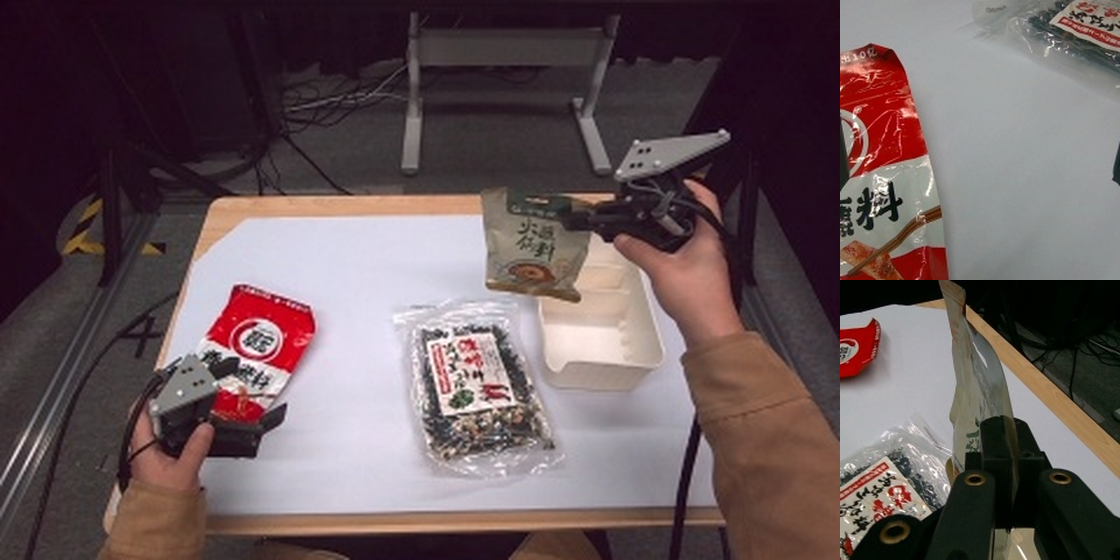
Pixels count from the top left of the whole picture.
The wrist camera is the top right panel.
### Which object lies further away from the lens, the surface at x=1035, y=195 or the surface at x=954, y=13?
the surface at x=954, y=13

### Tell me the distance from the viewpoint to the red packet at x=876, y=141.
roughly 18.0 centimetres

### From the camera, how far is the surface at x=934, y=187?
roughly 16.5 centimetres

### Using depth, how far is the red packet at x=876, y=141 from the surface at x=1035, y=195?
roughly 10.8 centimetres

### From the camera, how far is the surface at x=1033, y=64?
roughly 26.8 centimetres

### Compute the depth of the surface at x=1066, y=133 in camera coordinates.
roughly 21.4 centimetres

